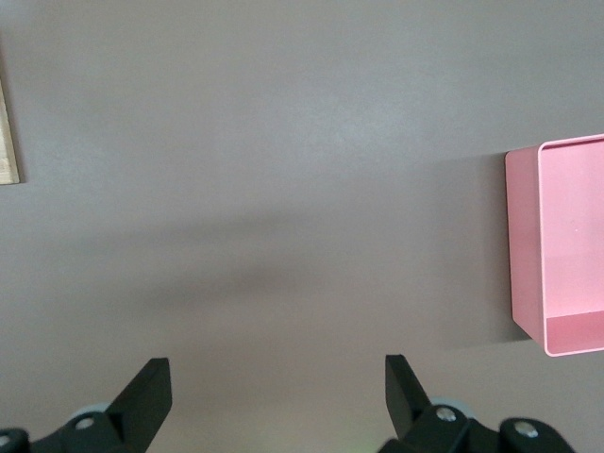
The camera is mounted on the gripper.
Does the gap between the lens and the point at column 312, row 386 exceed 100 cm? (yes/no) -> no
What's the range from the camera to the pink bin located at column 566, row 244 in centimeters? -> 62.3 cm
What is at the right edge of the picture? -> A pink plastic bin
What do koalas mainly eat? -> Koalas mainly eat eucalyptus leaves.
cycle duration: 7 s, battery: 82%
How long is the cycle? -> The cycle lasts 7 seconds.
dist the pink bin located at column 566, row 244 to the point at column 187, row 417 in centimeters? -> 74.5 cm
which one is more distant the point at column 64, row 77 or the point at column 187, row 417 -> the point at column 187, row 417
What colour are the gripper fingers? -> Black
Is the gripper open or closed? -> The gripper is open.
